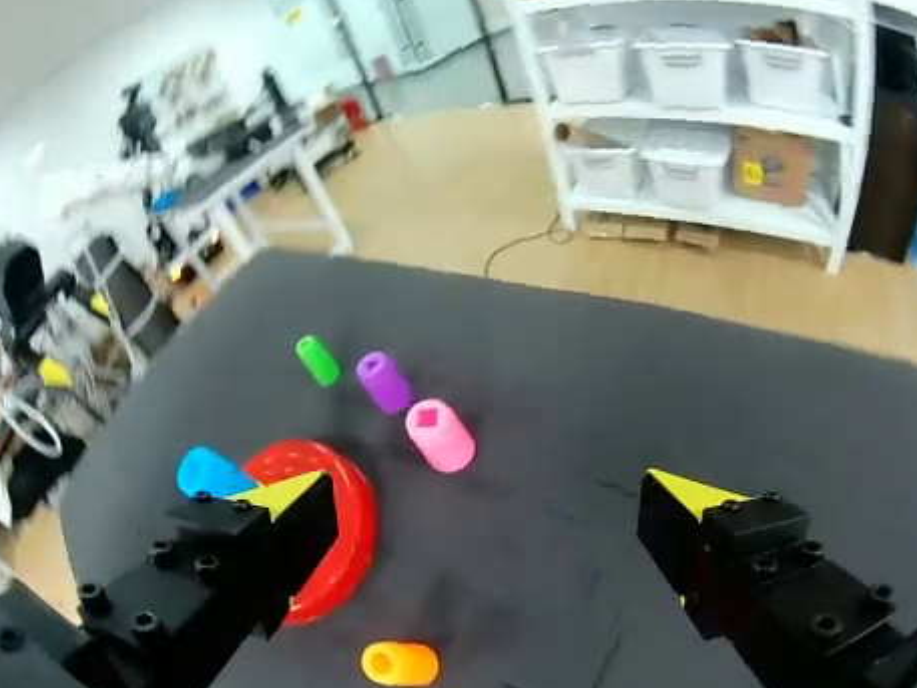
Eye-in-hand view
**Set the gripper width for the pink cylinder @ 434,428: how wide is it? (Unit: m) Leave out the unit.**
0.036

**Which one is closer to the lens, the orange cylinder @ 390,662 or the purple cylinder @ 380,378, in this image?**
orange cylinder

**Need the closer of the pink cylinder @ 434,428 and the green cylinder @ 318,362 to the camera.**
pink cylinder

